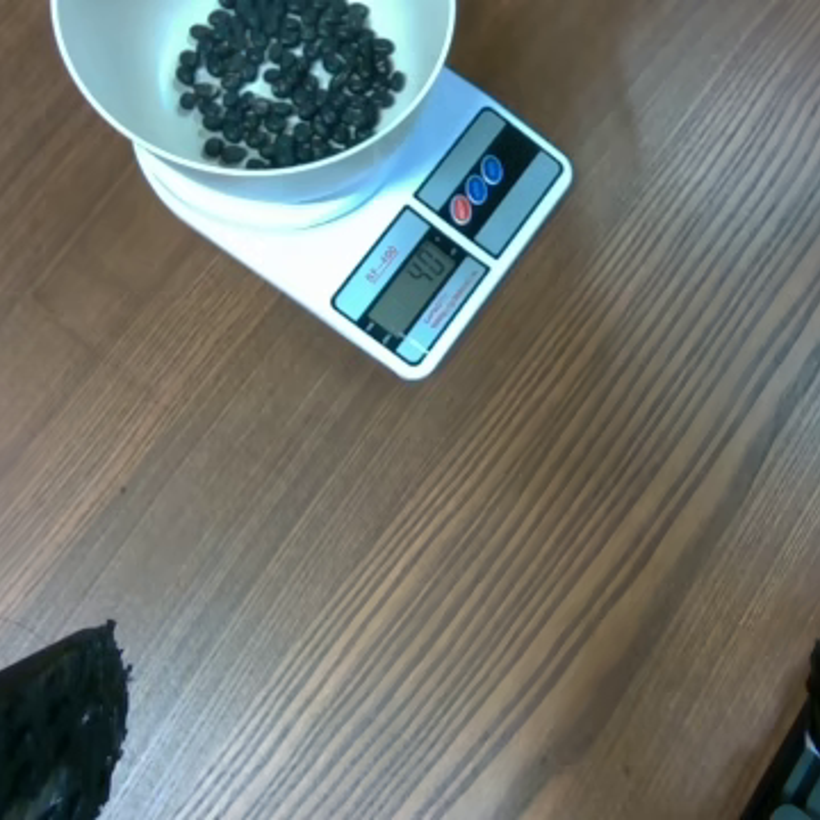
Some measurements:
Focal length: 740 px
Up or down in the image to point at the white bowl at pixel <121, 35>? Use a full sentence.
Pointing the TCP at the white bowl at pixel <121, 35> means moving it in the image up.

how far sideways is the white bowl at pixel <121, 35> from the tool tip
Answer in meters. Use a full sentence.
Seen from the wrist camera, the white bowl at pixel <121, 35> is offset from the fingertips by 0.167 meters left.

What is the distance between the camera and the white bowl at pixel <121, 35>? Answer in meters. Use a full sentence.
The photo places the white bowl at pixel <121, 35> at a depth of 0.336 meters.

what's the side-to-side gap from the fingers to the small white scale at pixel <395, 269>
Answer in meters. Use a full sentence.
Measured sideways from the fingers, the position of the small white scale at pixel <395, 269> is 0.046 meters left.

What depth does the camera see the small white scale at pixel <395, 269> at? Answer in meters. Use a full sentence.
The small white scale at pixel <395, 269> has a depth from the camera of 0.379 meters.

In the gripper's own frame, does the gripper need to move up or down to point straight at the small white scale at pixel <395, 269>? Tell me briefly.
Move down.

